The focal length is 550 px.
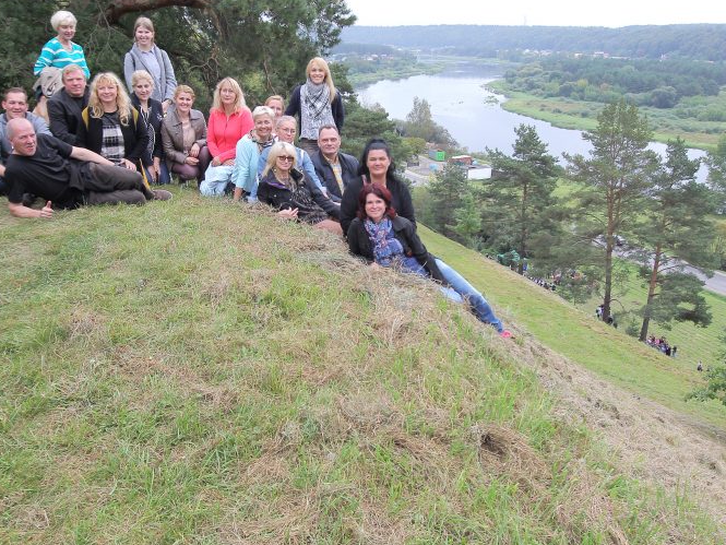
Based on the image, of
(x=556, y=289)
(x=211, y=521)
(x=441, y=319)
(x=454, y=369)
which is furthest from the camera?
(x=556, y=289)

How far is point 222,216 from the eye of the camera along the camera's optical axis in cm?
643

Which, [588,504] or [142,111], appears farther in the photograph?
[142,111]

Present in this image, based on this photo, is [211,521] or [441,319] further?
[441,319]

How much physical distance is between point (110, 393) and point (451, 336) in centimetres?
252

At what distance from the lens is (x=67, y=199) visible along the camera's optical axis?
22.2 ft

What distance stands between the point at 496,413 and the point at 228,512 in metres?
1.74

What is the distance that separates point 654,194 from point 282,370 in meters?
30.6

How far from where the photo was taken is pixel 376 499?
280cm

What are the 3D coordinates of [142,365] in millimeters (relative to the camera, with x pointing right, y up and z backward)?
(-1483, -625, -3681)

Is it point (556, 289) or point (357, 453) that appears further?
point (556, 289)

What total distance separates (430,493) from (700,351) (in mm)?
30340

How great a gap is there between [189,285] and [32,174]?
10.5 ft

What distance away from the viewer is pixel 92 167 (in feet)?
21.8

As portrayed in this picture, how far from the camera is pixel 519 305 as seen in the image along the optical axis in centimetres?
1910

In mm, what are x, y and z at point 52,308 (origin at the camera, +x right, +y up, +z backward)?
(-2453, -286, -4341)

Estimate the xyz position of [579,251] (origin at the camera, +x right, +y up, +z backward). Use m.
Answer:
(12.07, 1.15, -30.52)

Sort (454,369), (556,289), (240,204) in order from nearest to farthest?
(454,369) → (240,204) → (556,289)

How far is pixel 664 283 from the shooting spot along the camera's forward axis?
27.9m

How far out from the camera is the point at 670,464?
4105 millimetres

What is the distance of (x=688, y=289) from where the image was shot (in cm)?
2706

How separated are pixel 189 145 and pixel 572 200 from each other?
1161 inches

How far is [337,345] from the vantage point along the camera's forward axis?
157 inches
